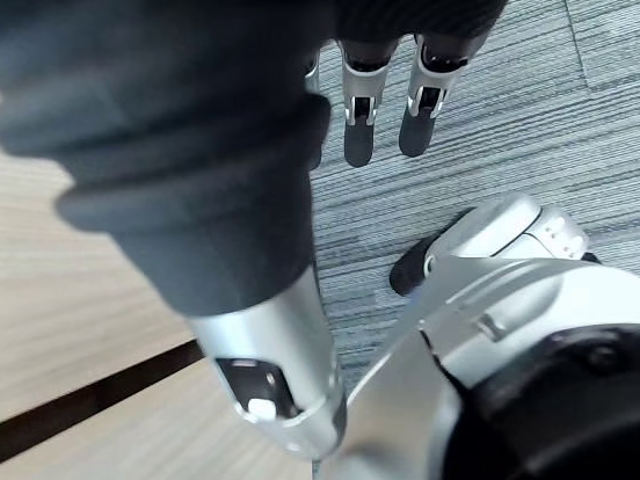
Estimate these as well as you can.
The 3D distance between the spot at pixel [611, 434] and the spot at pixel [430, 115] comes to 14.4 cm.
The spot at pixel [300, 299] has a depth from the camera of 6.6 cm.
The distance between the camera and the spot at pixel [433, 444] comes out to 10.0 cm.
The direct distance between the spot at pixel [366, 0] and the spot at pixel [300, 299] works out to 6.6 cm.
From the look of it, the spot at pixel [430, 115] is 17.7 cm from the camera.
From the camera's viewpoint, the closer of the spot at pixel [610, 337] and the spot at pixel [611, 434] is the spot at pixel [611, 434].
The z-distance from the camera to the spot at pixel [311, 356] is 7.0 cm.
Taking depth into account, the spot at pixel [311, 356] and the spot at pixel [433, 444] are 5.8 cm apart.
